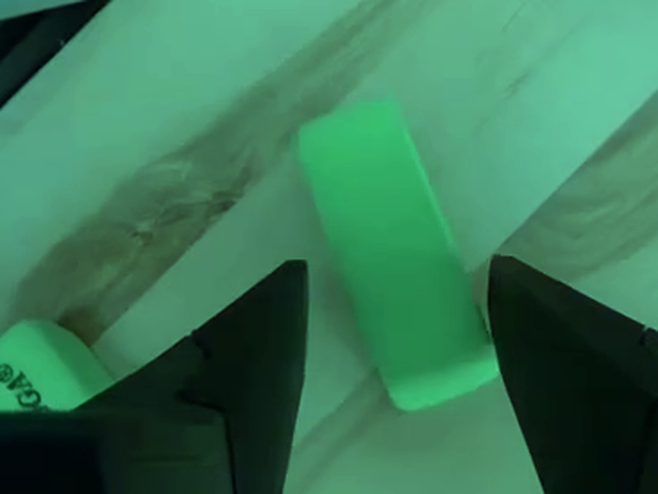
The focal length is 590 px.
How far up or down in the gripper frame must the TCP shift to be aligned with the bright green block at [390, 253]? up by 11 mm
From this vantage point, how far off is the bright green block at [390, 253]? 100 mm
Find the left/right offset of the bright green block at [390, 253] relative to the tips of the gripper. left by 5 mm
